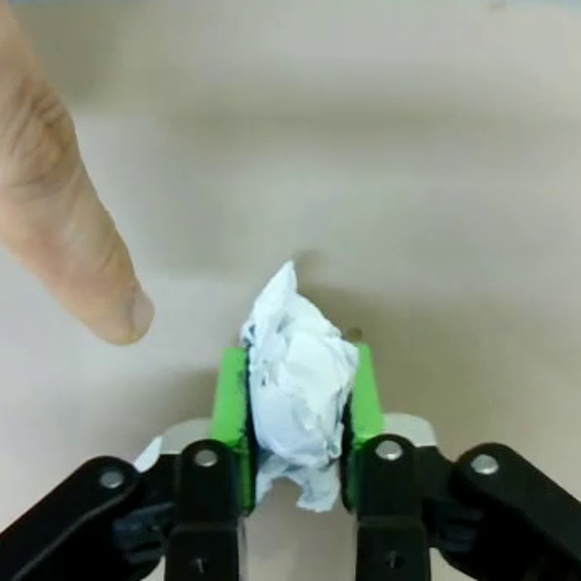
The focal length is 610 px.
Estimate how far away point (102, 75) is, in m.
0.17
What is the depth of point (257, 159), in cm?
16.2
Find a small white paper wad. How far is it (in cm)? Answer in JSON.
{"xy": [294, 344], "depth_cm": 13.0}
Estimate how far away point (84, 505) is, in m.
0.09
